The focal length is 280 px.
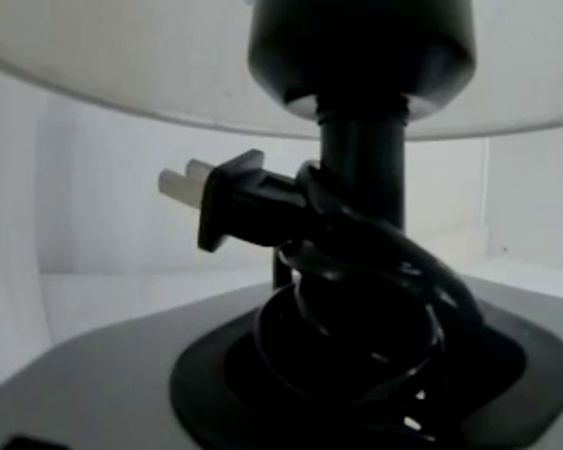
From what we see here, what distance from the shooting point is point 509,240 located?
45.5cm

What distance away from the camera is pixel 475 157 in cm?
44.7

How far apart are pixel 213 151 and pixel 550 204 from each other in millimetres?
551

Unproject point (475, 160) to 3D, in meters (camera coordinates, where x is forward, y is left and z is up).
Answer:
(0.449, -0.366, 0.107)

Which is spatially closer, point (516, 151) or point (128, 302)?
point (128, 302)

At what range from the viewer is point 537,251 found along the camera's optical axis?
1.332 ft

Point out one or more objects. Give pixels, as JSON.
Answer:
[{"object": "plug", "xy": [217, 196]}, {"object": "black cord", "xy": [368, 309]}]

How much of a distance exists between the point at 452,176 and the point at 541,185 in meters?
0.181

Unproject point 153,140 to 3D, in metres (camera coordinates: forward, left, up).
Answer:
(0.256, 0.119, 0.070)

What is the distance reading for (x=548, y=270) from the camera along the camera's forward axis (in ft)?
1.266

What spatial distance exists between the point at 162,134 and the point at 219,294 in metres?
0.156

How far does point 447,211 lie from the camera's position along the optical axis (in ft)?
1.441

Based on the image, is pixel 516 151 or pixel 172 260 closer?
pixel 172 260

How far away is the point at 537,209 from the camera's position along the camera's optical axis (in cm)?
39.3

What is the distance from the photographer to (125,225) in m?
0.266

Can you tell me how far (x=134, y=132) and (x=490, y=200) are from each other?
23.58 inches

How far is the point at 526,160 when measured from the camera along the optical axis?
39.3 centimetres
